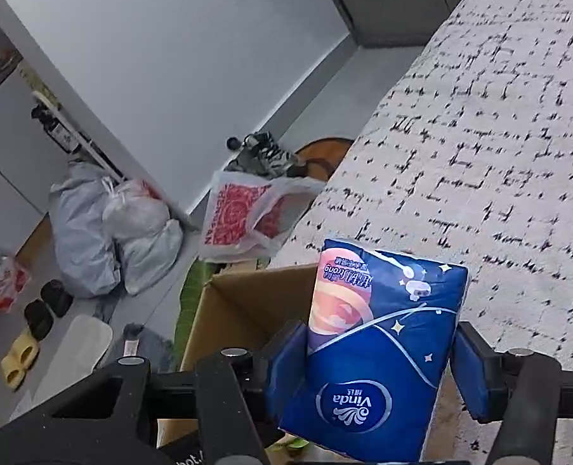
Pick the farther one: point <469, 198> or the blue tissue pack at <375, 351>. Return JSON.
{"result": "point <469, 198>"}

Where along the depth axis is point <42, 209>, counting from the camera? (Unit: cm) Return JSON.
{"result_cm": 221.3}

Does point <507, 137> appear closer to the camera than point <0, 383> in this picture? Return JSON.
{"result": true}

